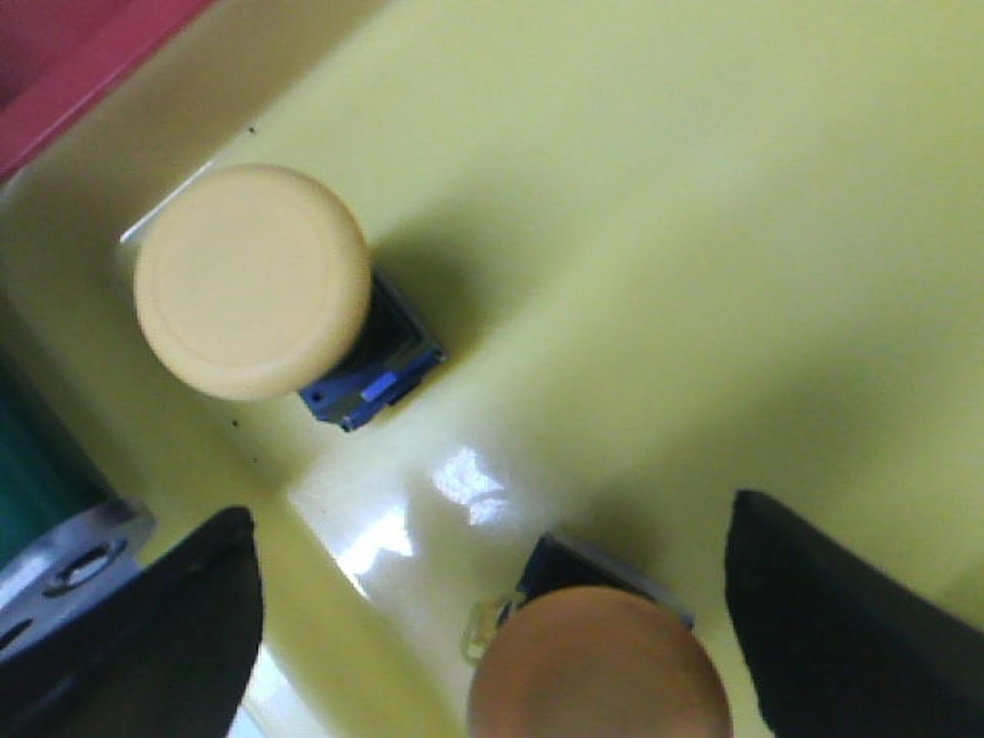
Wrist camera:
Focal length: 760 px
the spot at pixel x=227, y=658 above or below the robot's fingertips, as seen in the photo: below
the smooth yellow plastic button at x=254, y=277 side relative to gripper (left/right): left
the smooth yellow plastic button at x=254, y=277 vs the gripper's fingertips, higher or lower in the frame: higher
